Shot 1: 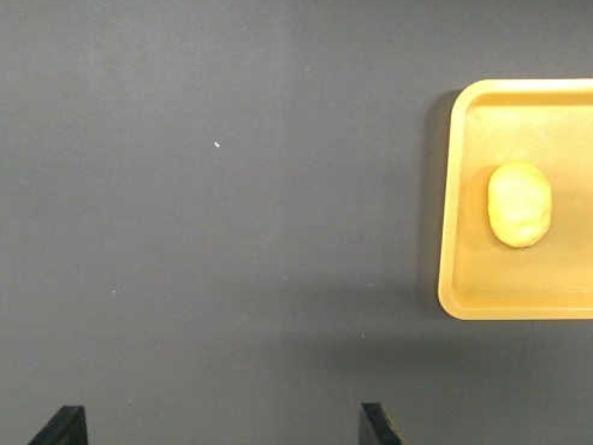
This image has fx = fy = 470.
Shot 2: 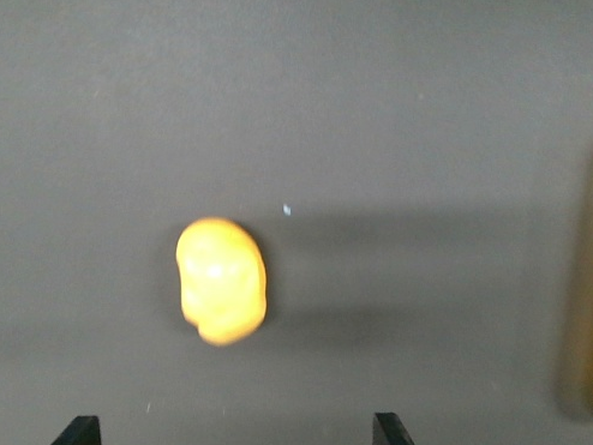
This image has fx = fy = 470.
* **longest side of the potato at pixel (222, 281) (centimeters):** 10
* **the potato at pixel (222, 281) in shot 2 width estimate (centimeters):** 6
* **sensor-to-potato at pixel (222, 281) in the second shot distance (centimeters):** 33
